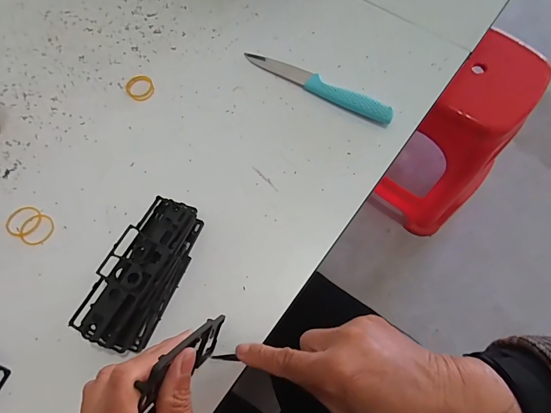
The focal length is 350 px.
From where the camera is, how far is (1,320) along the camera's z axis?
11.90 inches

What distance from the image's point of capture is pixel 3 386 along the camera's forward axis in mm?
285

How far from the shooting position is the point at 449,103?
810 mm

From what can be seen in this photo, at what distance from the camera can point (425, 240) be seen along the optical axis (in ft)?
3.681

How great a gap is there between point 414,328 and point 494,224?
0.555 metres

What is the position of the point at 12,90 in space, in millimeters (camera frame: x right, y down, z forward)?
(-302, -134, 401)

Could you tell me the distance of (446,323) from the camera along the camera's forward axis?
1018mm

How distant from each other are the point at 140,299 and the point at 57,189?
0.165 meters

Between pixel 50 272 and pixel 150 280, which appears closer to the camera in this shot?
pixel 150 280

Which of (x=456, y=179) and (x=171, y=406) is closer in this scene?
(x=171, y=406)

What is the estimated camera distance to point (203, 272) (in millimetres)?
320

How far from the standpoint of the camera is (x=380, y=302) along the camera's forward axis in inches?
42.26

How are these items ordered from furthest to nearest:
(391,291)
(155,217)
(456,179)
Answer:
(391,291), (456,179), (155,217)

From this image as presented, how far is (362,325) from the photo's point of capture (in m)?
0.243

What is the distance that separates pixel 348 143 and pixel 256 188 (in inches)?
4.30

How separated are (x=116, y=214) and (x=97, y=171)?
5.5 cm

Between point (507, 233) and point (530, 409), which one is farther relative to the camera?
point (507, 233)

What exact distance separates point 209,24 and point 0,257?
1.133ft

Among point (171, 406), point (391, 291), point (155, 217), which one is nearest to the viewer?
point (171, 406)

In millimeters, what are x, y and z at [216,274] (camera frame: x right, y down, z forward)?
(-54, 62, 318)

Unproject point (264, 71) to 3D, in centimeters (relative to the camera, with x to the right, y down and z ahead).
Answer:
(-1.3, -15.7, 40.5)

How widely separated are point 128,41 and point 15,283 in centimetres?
29.9

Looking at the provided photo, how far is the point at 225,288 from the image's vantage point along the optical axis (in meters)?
0.315
